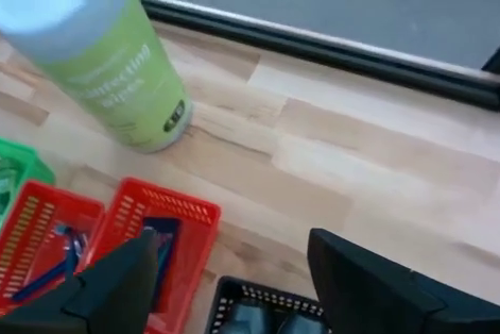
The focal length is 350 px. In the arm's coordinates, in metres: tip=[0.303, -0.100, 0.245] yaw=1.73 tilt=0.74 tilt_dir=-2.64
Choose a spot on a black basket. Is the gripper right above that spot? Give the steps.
Black basket: at (286, 303)
Spot straight below the gripper: (293, 290)
Gap right in the picture: about -0.005 m
Gap up in the picture: about -0.013 m
Picture right, in the arm's axes = (cos(yaw), sin(yaw)) = (cos(1.73), sin(1.73)) = (-0.159, 0.987)
Picture up, in the arm's axes = (-sin(yaw), cos(yaw)) = (-0.987, -0.159)
Move = gap right * picture right + gap up * picture up = -0.005 * (-0.159, 0.987) + (-0.013) * (-0.987, -0.159) = (0.014, -0.003) m
New position = tip + move = (0.303, -0.100) + (0.014, -0.003) = (0.317, -0.103) m
Length of the move = sqrt(0.014^2 + (-0.003)^2) = 0.014 m
Lined up (within 0.02 m)? 0.014 < 0.02, so yes
